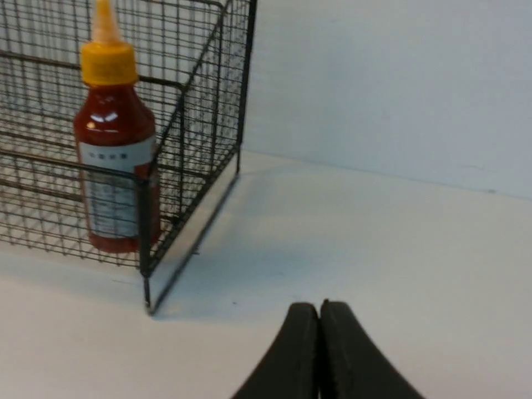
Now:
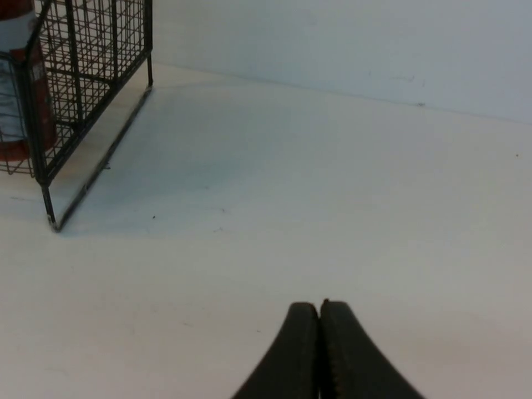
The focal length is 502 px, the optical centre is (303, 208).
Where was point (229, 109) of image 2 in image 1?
[307, 197]
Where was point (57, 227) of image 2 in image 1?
[151, 312]
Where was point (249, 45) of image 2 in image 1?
[328, 138]
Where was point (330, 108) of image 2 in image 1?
[402, 199]
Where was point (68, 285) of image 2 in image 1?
[159, 370]
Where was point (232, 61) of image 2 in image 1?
[311, 151]
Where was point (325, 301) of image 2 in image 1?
on the gripper
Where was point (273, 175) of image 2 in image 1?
[345, 268]
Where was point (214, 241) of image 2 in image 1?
hidden
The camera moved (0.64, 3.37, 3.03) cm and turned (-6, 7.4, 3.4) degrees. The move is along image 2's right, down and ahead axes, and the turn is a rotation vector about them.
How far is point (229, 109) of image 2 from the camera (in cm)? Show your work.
In image 1: (307, 197)
Lens distortion: small
Without the rotation = (307, 197) rotated by (6, -7.4, -3.4) degrees = (239, 145)
Parallax in y = 145 - 109 = 36 px
Pixels from centre = 145 - 208 = -63 px
Depth = (focal length * move down - pixels from centre * move ahead) / parallax = (502 * 3.37 - (-63) * 3.03) / 36 = (1691.74 - (-190.89)) / 36 = 1882.63 / 36 = 52.3 cm
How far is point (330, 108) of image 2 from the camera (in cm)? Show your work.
In image 1: (402, 199)
Lens distortion: small
Without the rotation = (402, 199) rotated by (6, -7.4, -3.4) degrees = (334, 143)
Parallax in y = 143 - 108 = 35 px
Pixels from centre = 143 - 208 = -65 px
Depth = (focal length * move down - pixels from centre * move ahead) / parallax = (502 * 3.37 - (-65) * 3.03) / 35 = (1691.74 - (-196.95)) / 35 = 1888.69 / 35 = 54.0 cm
